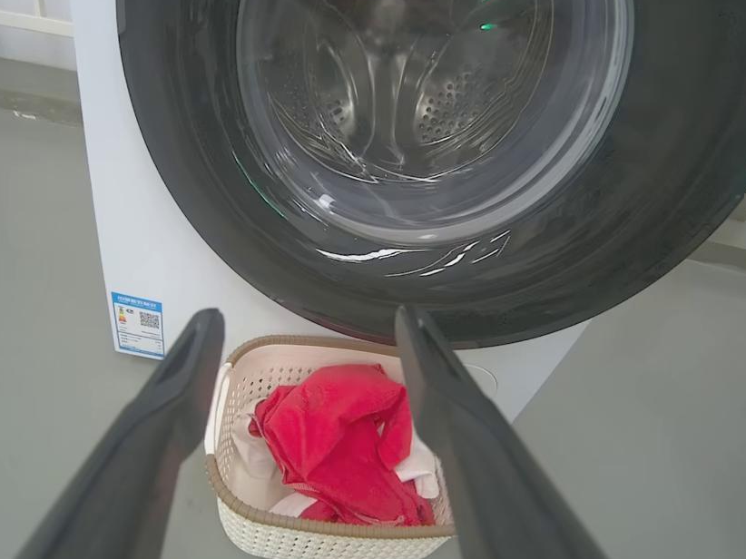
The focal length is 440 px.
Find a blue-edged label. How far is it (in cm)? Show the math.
Location: (137, 311)
Opposite edges: (115, 326), (162, 323)
Span in the image = √((162 - 115)² + (326 - 323)²) = 47 px
Actual span ≈ 6.4 cm
Distance = focal length × actual span / span in the image = 440 × 6.4 / 47 = 59.9 cm
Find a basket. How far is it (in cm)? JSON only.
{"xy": [274, 361], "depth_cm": 54.5}
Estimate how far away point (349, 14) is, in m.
0.393
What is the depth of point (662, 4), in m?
0.324
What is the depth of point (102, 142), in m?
0.430
